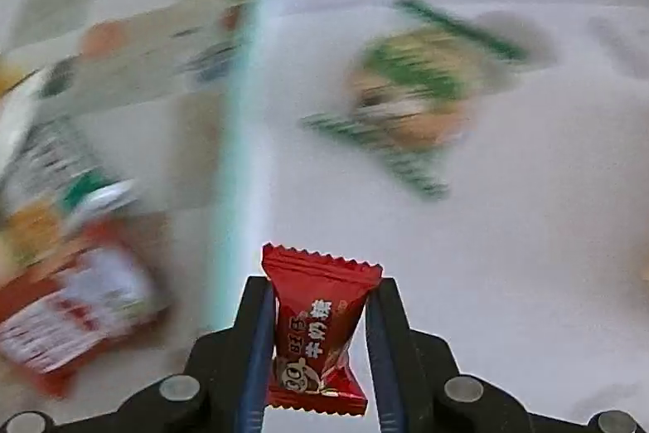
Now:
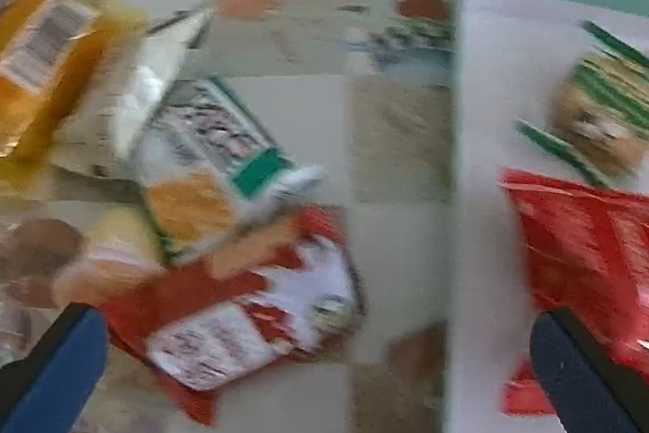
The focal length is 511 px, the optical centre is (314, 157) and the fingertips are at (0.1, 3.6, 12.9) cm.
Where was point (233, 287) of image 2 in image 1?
[44, 287]
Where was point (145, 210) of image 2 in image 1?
[8, 234]
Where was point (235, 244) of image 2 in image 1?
[56, 253]
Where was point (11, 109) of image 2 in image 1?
out of view
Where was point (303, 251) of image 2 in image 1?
[92, 255]
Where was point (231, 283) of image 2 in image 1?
[42, 284]
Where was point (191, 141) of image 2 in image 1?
[37, 175]
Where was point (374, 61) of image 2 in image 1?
[199, 78]
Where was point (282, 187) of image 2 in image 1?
[91, 204]
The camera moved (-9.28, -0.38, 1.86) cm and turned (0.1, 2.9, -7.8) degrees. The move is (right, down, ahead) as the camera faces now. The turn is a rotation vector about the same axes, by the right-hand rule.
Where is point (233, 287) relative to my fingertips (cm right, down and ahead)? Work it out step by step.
Match in image 1: (44, 287)
Lens distortion: too large to triangulate
Depth by eye ≈ 14.5 cm
Right of the camera ≈ -2.4 cm
Down from the camera ≈ 3.8 cm
From the fingertips = (right, down, depth) - fingertips = (-2.4, 3.8, 14.5) - (0.1, 3.6, 12.9) = (-2.5, 0.2, 1.6) cm
Between the fingers? maybe
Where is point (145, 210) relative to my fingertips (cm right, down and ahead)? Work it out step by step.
Match in image 1: (8, 234)
Lens distortion: too large to triangulate
Depth by eye ≈ 18.2 cm
Right of the camera ≈ -6.3 cm
Down from the camera ≈ 2.0 cm
From the fingertips = (right, down, depth) - fingertips = (-6.3, 2.0, 18.2) - (0.1, 3.6, 12.9) = (-6.4, -1.6, 5.3) cm
Between the fingers? no
